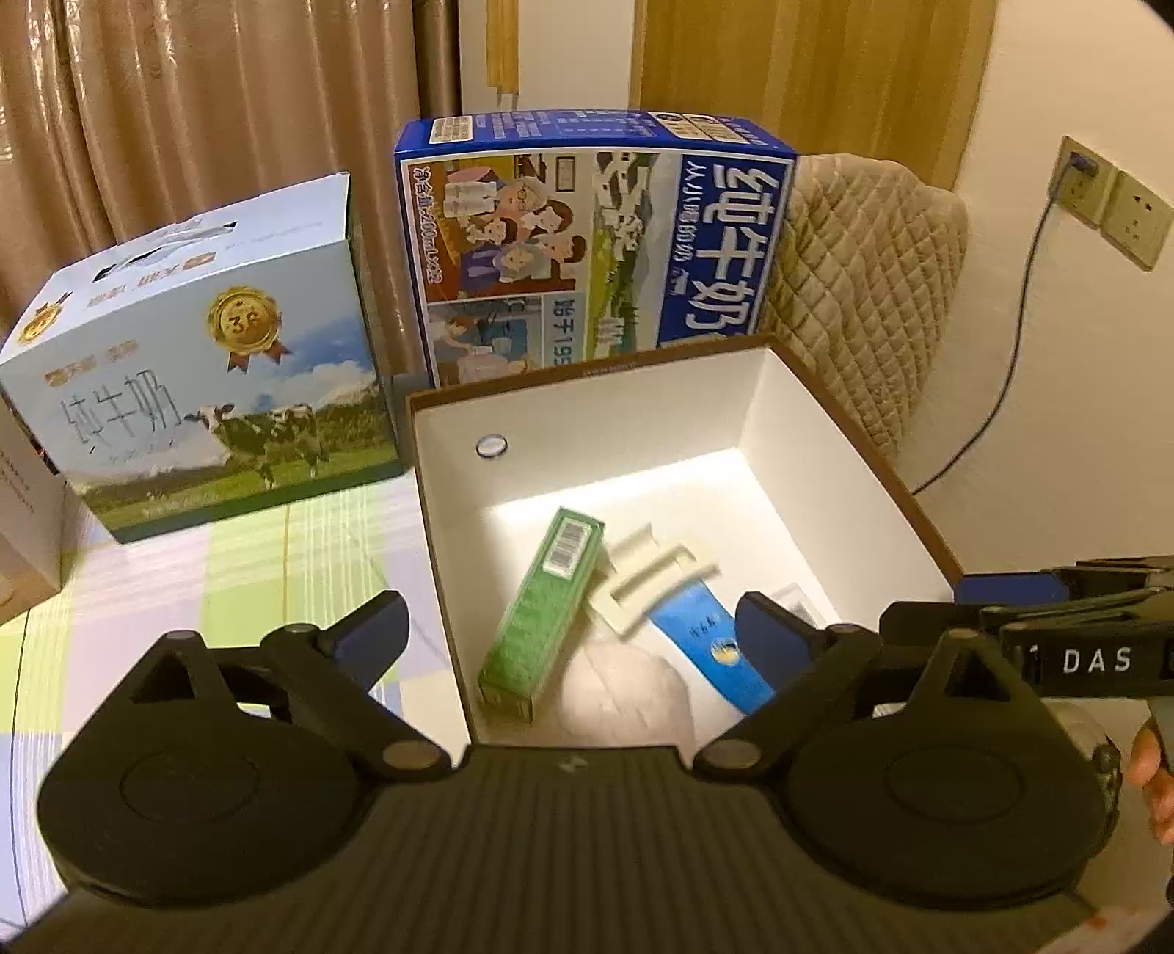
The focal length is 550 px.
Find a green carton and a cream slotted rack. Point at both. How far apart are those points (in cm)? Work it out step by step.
Green carton: at (544, 609), depth: about 28.0 cm
Cream slotted rack: at (654, 580), depth: about 32.7 cm
Difference across the image: about 6.5 cm
Depth difference = 32.7 - 28.0 = 4.7 cm
Total distance = sqrt(difference across the image^2 + depth difference^2) = sqrt(6.5^2 + 4.7^2) = 8.0 cm
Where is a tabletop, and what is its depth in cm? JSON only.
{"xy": [221, 587], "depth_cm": 33.3}
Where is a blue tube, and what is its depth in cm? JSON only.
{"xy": [712, 653], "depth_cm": 31.3}
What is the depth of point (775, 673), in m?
0.113
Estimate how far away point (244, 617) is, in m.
0.320
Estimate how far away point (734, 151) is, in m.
0.320
